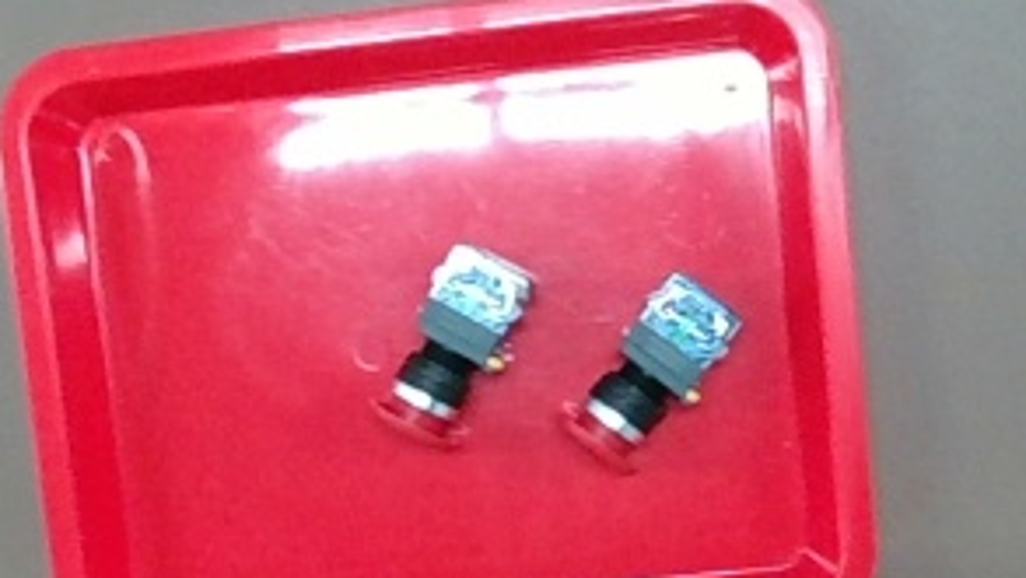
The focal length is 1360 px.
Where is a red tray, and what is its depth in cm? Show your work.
Pixel: (232, 204)
Edges: (28, 380), (854, 297)
Apparent span = sqrt((854 - 28)^2 + (380 - 297)^2) = 830 px
Actual span: about 33.8 cm
Distance from the camera = focal length * actual span / apparent span = 1360 * 33.8 / 830 = 55.4 cm
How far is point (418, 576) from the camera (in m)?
0.590
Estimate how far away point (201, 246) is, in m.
0.579
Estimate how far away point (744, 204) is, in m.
0.564
